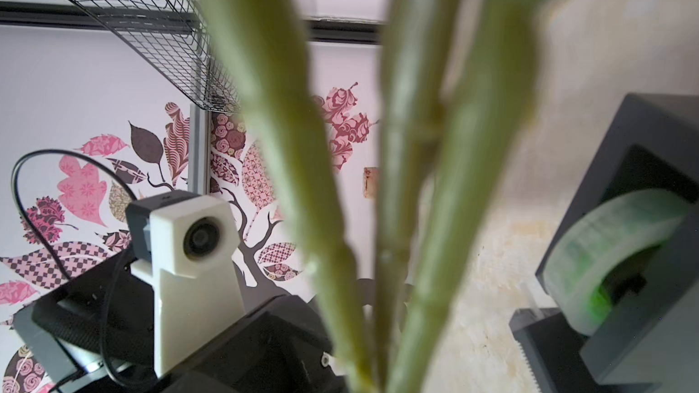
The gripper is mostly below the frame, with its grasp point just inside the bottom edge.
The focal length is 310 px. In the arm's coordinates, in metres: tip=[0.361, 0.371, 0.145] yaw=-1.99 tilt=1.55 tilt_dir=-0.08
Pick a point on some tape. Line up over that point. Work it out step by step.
Tape: at (615, 236)
Going straight down, the gripper lands at: (618, 373)
Gap right in the image ≈ 0.038 m
Gap up in the image ≈ 0.022 m
Image right, in the arm's axes = (cos(yaw), sin(yaw)) = (cos(-1.99), sin(-1.99)) = (-0.407, -0.913)
Image up, in the arm's axes = (-sin(yaw), cos(yaw)) = (0.913, -0.407)
Move = gap right · image right + gap up · image up = 0.038 · (-0.407, -0.913) + 0.022 · (0.913, -0.407) = (0.005, -0.044) m
Target = tip + move = (0.361, 0.371) + (0.005, -0.044) = (0.366, 0.327) m
Distance to move = √(0.005² + (-0.044)²) = 0.044 m
Already lined up (within 0.02 m)? 0.044 ≥ 0.02, so no
